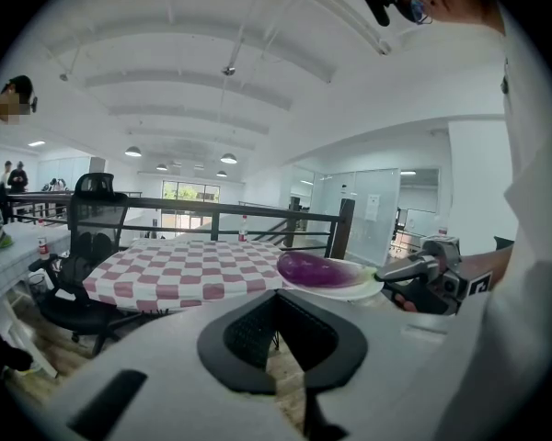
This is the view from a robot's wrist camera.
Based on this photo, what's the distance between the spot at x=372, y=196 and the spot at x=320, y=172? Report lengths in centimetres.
209 centimetres
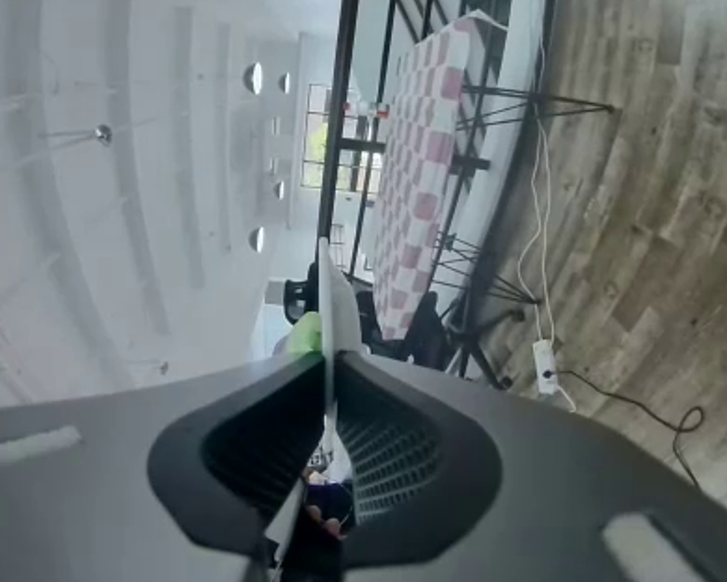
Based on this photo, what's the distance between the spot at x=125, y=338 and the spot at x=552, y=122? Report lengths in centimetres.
522 centimetres
